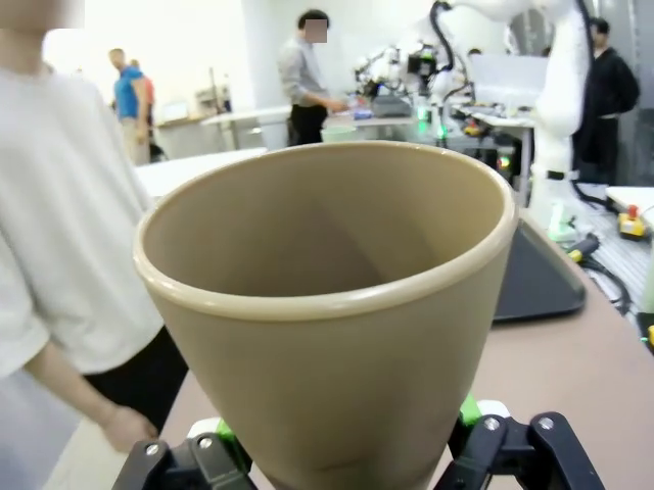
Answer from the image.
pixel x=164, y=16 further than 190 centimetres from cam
Yes.
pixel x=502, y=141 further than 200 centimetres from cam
Yes.
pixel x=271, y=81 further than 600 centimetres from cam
No.
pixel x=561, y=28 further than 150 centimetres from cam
No.
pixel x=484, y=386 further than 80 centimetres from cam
No.
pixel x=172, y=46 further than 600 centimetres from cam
No.
